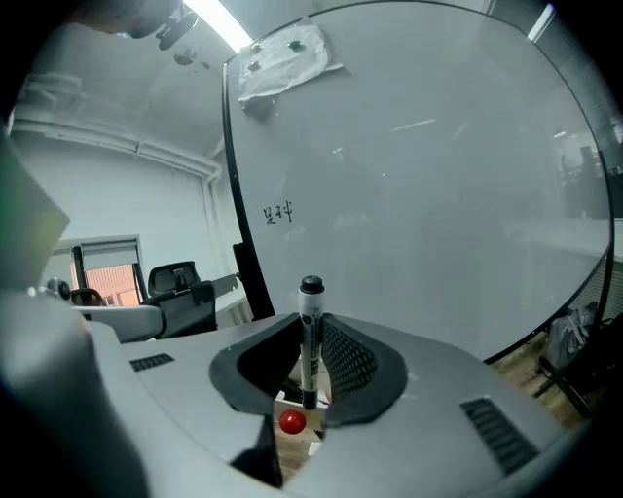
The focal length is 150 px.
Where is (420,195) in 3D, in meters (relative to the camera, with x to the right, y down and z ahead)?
(0.129, -0.059, 0.147)

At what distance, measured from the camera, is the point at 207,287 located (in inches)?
34.11

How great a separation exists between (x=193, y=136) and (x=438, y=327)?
352.5cm

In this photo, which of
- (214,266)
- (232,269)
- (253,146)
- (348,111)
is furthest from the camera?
(232,269)

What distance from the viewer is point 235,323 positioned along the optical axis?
87.76 inches

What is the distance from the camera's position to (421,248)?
6.05 inches

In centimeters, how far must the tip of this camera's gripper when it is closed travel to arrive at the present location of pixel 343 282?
9.7

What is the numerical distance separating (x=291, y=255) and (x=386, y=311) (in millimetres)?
153

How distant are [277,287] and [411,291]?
0.190 metres

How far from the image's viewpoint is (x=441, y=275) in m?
0.148

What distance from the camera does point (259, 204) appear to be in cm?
21.7

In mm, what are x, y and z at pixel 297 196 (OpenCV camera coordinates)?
(-20, -67, 196)

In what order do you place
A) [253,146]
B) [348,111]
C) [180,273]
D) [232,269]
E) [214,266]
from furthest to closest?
[232,269]
[214,266]
[180,273]
[253,146]
[348,111]

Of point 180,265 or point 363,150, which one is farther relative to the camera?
point 180,265

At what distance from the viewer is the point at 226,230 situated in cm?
239.7

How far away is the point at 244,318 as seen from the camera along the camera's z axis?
2.320 m

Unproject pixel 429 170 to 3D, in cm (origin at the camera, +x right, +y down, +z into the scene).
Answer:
(14.3, -9.1, 13.8)

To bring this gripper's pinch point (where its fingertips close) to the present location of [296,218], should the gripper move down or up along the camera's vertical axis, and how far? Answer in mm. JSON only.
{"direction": "up", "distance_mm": 91}

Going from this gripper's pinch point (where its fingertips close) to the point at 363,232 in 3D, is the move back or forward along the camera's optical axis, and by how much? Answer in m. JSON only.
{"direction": "forward", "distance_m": 0.068}

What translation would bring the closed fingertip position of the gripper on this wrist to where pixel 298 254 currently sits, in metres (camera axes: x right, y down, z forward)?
(-0.012, -0.041, 0.099)

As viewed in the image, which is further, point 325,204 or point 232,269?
point 232,269

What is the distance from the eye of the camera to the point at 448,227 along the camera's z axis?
0.139 m

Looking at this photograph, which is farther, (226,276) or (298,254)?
(226,276)

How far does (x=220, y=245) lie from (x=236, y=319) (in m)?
1.309

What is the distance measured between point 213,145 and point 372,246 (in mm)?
3086

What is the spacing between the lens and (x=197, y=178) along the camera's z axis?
6.838ft

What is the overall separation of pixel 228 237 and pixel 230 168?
254.7 centimetres
